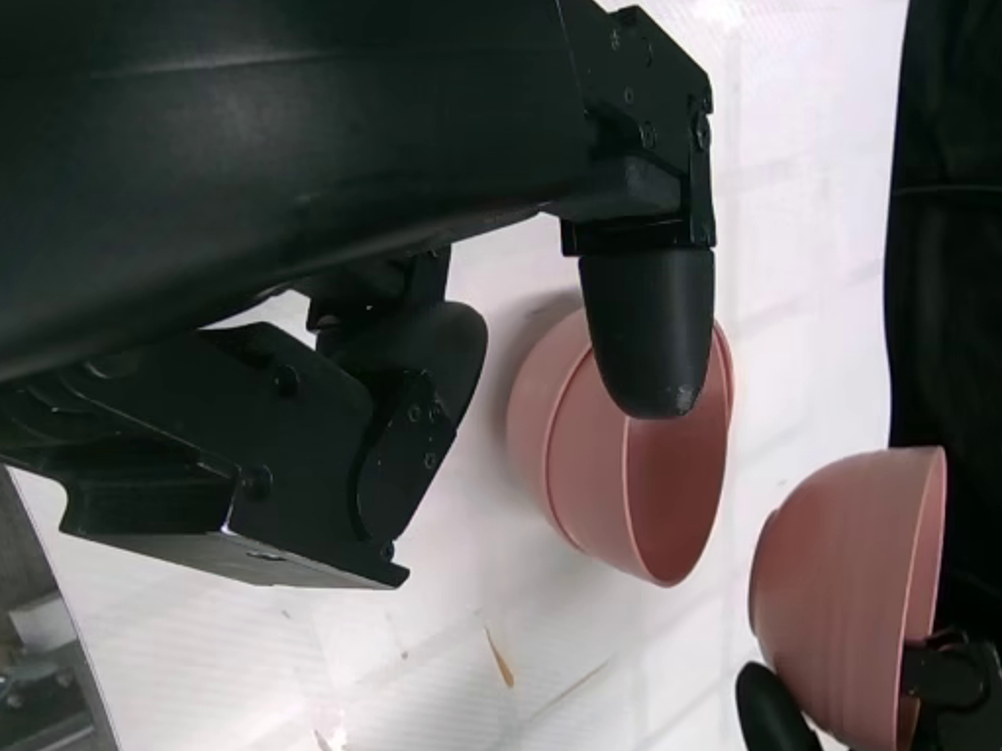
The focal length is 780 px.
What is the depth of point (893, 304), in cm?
96.3
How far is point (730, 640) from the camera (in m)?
0.570
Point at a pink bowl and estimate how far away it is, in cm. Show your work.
Position in the image: (848, 559)
Edges: (826, 730), (858, 455)
Size in pixels = sqrt((858 - 826)^2 + (730 - 455)^2) = 277 px
True size: about 9.5 cm
Depth = focal length * true size / size in pixels = 780 * 9.5 / 277 = 26.8 cm
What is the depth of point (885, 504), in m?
0.260
